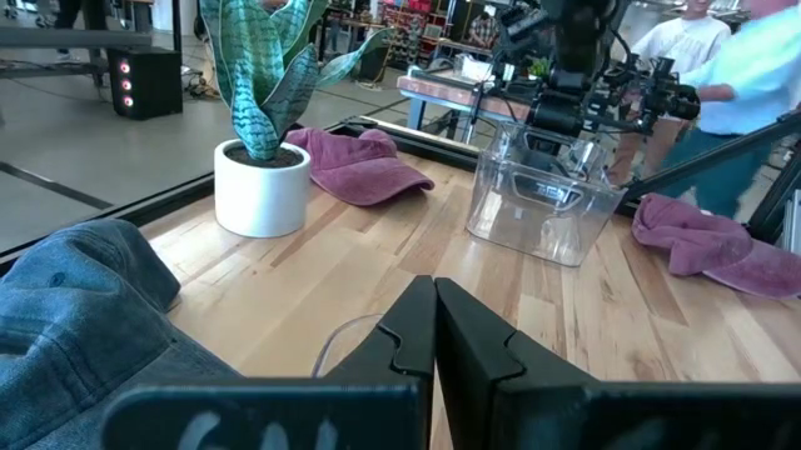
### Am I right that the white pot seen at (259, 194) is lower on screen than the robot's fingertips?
no

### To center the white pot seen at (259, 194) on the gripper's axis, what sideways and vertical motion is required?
15.2 cm to the left, then 4.8 cm down

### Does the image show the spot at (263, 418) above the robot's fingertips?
no

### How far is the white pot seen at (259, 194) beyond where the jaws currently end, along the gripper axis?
28.7 cm

